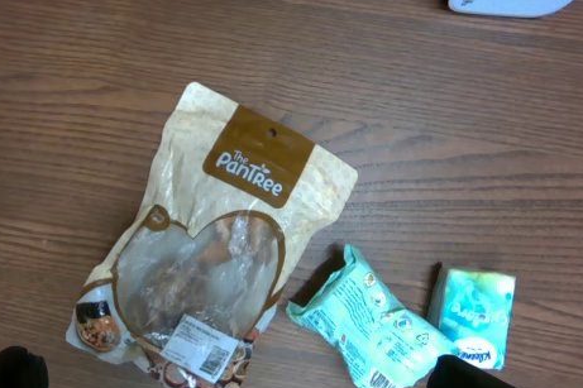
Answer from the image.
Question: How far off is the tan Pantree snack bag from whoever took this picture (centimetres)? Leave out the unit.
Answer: 30.5

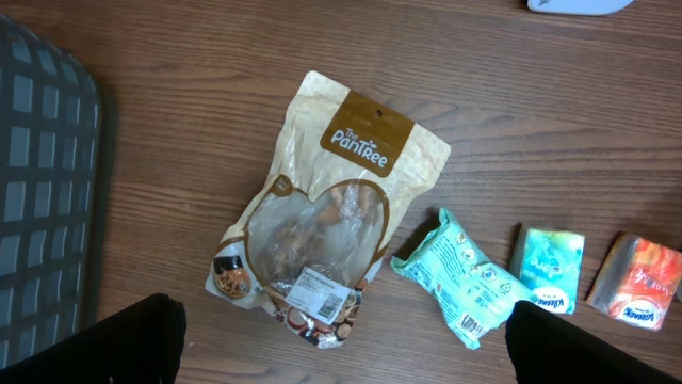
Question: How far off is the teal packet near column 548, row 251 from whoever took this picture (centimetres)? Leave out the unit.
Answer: 30.3

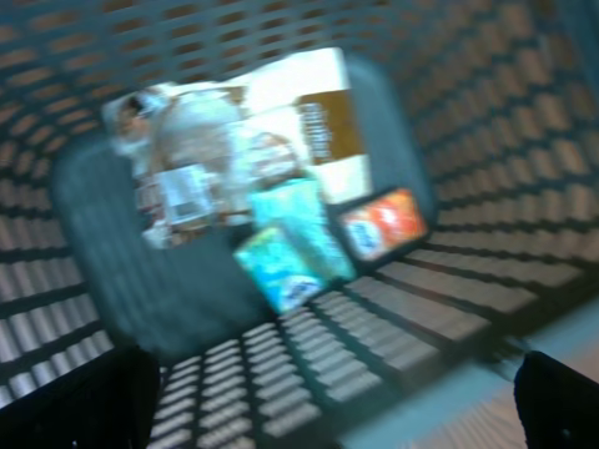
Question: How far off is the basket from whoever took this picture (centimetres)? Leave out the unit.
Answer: 31.3

